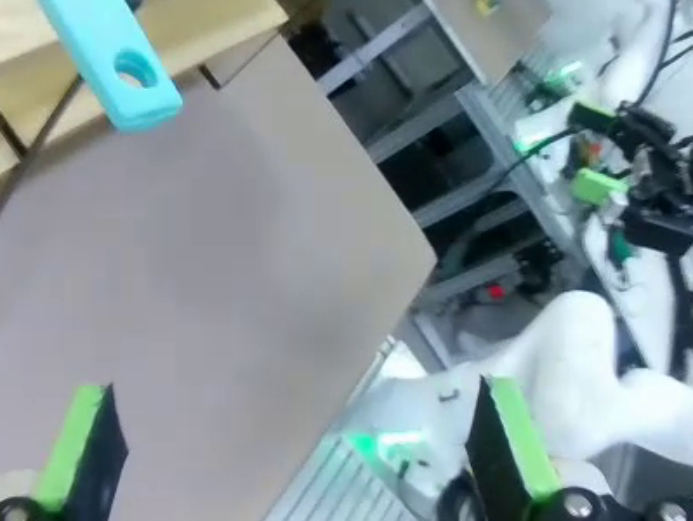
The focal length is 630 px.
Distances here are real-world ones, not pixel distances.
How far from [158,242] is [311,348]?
0.24 meters

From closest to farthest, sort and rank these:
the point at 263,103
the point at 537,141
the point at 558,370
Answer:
the point at 558,370 < the point at 263,103 < the point at 537,141

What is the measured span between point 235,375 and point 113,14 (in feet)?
1.89

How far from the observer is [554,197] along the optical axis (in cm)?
189.1

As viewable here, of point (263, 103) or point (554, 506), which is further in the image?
point (263, 103)

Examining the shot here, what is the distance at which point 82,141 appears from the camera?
25.62 inches

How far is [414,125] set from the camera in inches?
76.29

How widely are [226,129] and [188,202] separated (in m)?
0.14

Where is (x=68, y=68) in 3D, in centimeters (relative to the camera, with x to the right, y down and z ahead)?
(-23.2, -16.1, 47.9)

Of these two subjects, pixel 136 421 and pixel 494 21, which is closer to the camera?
pixel 136 421

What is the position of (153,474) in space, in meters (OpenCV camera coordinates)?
(-0.188, 0.216, 0.585)

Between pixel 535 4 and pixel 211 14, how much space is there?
2166mm

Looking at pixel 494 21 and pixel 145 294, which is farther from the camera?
pixel 494 21

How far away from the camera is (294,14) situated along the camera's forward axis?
2.44 meters

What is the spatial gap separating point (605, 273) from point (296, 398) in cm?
144.2

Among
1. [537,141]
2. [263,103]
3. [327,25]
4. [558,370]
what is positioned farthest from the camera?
[327,25]

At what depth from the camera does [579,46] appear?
9.185 feet

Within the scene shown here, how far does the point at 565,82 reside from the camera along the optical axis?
2391 mm

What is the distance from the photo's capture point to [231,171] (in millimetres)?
795

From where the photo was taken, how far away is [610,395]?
0.78 metres

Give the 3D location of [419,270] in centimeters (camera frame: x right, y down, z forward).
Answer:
(11.7, 1.6, 100.5)

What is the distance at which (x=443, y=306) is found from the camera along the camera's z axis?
2482 millimetres

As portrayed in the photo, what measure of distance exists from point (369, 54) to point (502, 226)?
0.99 metres
